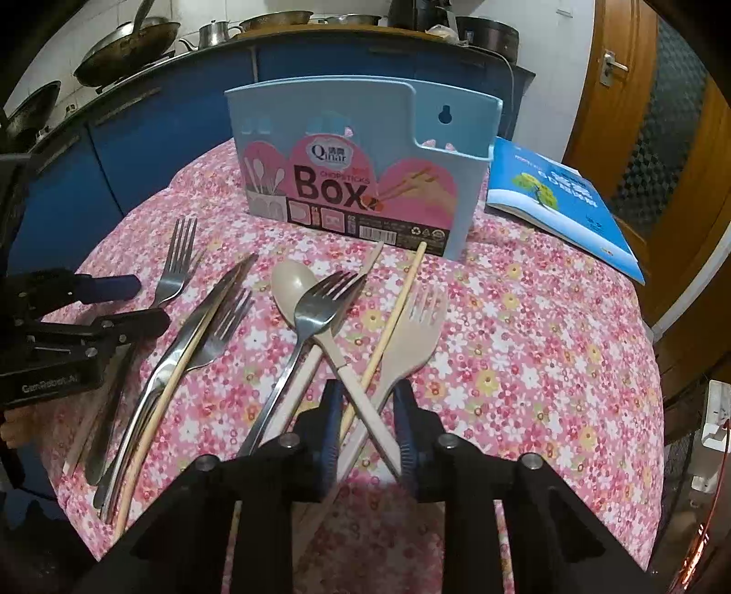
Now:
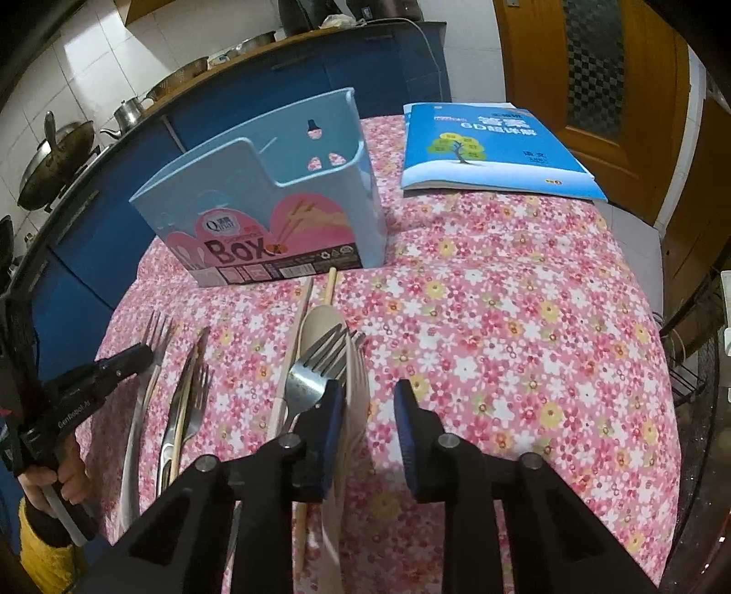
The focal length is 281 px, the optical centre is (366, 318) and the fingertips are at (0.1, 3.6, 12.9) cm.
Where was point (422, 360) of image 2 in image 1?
[494, 359]
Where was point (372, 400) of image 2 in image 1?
[442, 382]
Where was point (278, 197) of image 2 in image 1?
[406, 154]
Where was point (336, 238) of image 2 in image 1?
[435, 219]
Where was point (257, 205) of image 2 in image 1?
[380, 152]
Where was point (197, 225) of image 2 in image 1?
[298, 143]
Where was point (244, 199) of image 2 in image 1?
[368, 140]
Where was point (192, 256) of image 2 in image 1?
[266, 176]
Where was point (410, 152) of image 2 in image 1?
[495, 177]
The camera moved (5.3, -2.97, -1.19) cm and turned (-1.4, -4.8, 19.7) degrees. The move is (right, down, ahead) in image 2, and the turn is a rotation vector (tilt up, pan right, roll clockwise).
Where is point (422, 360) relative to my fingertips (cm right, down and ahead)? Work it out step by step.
Same point in image 1: (494, 359)
Lens distortion: too large to triangulate
Estimated depth ~ 14.3 cm
Right of the camera = (x - centre x) * depth / focal length = (422 - 366) * 14.3 / 281 = 2.8 cm
Down from the camera = (y - centre y) * depth / focal length = (360 - 318) * 14.3 / 281 = 2.1 cm
Offset = (right, down, depth) - fingertips = (2.8, 2.1, 14.3) - (0.1, 3.6, 12.9) = (2.7, -1.5, 1.4) cm
Would the fingertips close on that exact spot? no
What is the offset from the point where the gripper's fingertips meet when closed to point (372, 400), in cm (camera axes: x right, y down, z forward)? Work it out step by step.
Same point in image 1: (442, 382)
Lens distortion: small
Without the rotation = (442, 382) rotated by (1.4, 4.8, -19.7) degrees = (484, 343)
Parallax in x = 484 - 372 = 112 px
Pixels from centre = 484 - 366 = 118 px
Depth = (focal length * move right - pixels from centre * move ahead) / parallax = (281 * 5.3 - 118 * (-1.19)) / 112 = (1489.3 - (-140.42)) / 112 = 1629.72 / 112 = 14.6 cm
Right of the camera = (x - centre x) * depth / focal length = (372 - 366) * 14.6 / 281 = 0.3 cm
Down from the camera = (y - centre y) * depth / focal length = (400 - 318) * 14.6 / 281 = 4.3 cm
Offset = (right, down, depth) - fingertips = (0.3, 4.3, 14.6) - (0.1, 3.6, 12.9) = (0.2, 0.7, 1.7) cm
Would the fingertips close on that exact spot? maybe
